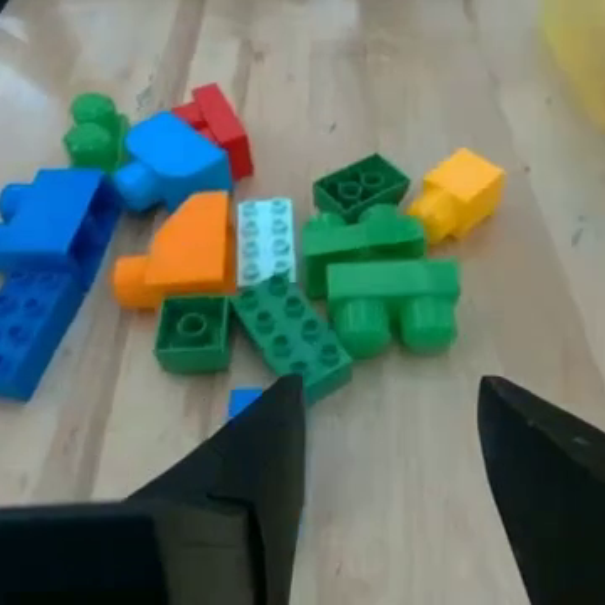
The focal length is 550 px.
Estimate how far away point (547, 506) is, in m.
0.077
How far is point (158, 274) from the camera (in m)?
0.262
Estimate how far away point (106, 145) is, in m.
0.317
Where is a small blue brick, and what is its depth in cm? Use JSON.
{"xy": [0, 360], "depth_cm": 24.4}
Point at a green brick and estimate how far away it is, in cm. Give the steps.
Pixel: (293, 335)
Edge pixels: (257, 284), (330, 393)
Size in the image = sqrt((330 - 257)^2 + (393 - 284)^2) = 131 px
Physical size: about 6.6 cm
Depth = focal length * physical size / size in the image = 550 * 6.6 / 131 = 27.7 cm
